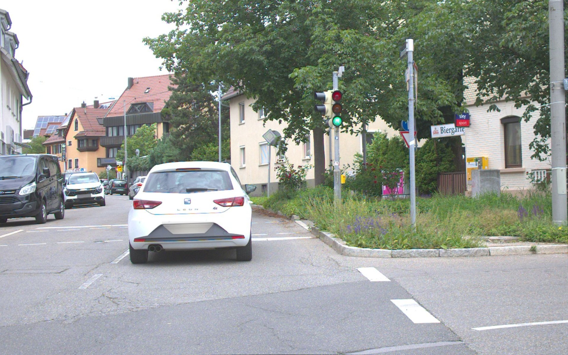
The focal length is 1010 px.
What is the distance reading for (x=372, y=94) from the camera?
90.6ft

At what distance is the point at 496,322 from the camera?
892 cm

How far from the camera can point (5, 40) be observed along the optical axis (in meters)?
41.5

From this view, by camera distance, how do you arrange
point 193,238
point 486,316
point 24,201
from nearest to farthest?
point 486,316, point 193,238, point 24,201

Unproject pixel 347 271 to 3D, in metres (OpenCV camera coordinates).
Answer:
(0.84, 1.25, 13.06)

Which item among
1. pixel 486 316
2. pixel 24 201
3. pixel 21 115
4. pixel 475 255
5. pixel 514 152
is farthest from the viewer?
pixel 21 115

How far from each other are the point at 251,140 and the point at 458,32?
46172 millimetres

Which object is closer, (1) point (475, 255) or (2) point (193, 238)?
(2) point (193, 238)

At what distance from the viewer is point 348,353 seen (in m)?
7.73

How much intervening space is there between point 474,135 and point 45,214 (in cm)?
1823

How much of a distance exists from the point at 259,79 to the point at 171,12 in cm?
460

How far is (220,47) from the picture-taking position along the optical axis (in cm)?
2810

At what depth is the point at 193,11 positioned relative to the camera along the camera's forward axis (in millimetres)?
32155

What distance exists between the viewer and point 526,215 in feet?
55.3

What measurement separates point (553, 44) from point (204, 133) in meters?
58.7

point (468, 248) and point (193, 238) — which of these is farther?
point (468, 248)

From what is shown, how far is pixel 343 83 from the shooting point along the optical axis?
25666mm

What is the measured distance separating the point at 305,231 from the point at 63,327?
1162 centimetres

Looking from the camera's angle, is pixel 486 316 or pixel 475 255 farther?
pixel 475 255

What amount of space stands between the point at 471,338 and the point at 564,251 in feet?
24.4

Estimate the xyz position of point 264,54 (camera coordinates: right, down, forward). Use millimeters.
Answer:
(-468, -3237, 27696)

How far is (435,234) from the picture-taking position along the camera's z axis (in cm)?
1508

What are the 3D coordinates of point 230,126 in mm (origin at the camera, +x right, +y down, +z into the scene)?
(-3811, -3480, 75188)
